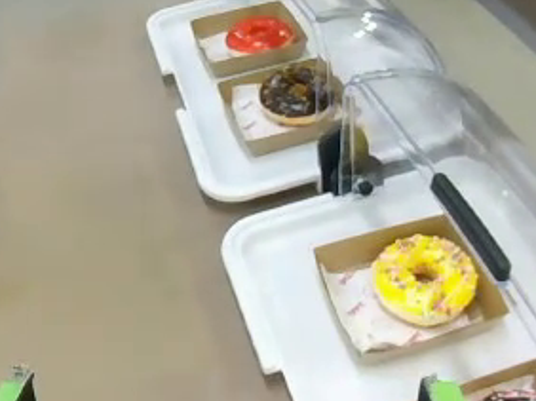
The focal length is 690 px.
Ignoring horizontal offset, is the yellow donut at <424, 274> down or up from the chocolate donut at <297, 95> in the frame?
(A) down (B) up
A
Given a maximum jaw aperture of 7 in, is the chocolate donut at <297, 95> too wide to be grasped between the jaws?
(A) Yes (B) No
B
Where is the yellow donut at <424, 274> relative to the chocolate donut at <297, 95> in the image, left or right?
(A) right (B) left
A
